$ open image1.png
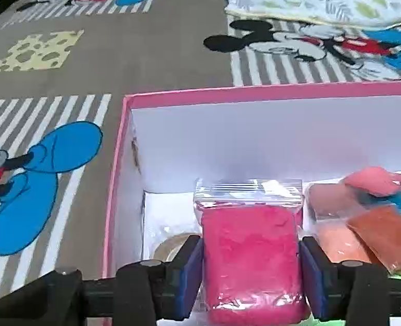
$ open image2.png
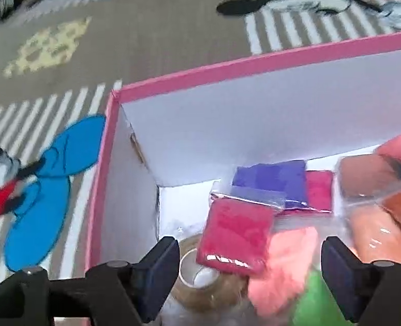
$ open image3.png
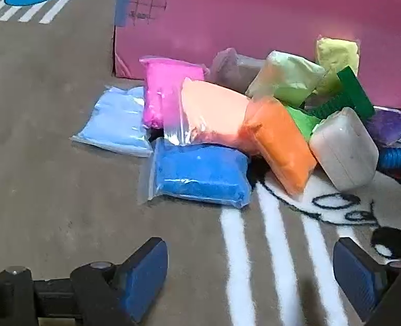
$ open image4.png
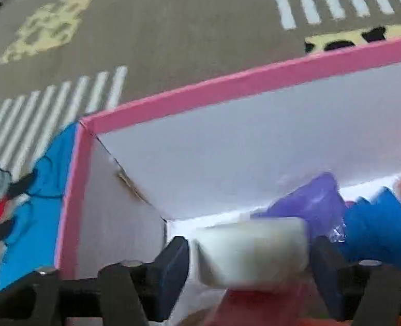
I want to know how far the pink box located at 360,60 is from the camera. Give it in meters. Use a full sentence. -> Seen from the camera, the pink box located at 360,60 lies at a depth of 0.148 meters.
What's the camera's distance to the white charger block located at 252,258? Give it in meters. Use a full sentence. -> The image puts the white charger block located at 252,258 at a depth of 0.142 meters.
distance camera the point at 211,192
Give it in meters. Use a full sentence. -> Looking through the camera, the point at 211,192 is about 0.223 meters away.
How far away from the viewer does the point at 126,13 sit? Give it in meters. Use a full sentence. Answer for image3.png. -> From the look of it, the point at 126,13 is 0.258 meters from the camera.
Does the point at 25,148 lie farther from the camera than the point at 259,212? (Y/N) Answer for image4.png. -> Y
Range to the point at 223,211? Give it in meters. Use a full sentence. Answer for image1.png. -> In camera coordinates, the point at 223,211 has a depth of 0.153 meters.
